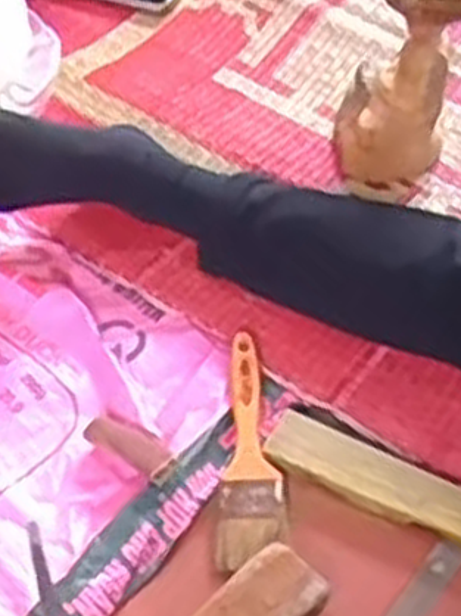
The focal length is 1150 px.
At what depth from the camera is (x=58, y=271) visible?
0.893 meters

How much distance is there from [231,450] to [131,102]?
379mm

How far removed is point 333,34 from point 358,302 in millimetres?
364

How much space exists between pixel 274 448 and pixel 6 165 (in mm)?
283

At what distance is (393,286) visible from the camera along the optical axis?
31.78 inches

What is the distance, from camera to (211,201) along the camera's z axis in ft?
2.805

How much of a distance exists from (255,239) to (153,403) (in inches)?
5.63

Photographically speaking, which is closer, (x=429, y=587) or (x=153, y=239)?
(x=429, y=587)

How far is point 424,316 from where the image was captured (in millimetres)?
806

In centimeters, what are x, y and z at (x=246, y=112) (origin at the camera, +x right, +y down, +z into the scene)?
(1.5, -17.0, 101.5)

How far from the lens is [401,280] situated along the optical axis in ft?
2.636

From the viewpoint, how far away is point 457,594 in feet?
2.366

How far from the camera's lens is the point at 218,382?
2.667 feet

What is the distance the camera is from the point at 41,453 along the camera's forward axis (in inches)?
31.12

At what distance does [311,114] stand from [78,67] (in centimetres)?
21.7

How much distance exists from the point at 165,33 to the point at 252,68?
0.097m

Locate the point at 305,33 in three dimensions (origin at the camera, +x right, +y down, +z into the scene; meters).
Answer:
(0.071, -0.255, 1.086)

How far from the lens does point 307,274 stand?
84.0 cm

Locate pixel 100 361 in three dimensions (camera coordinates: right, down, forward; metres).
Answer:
(-0.093, 0.039, 0.825)
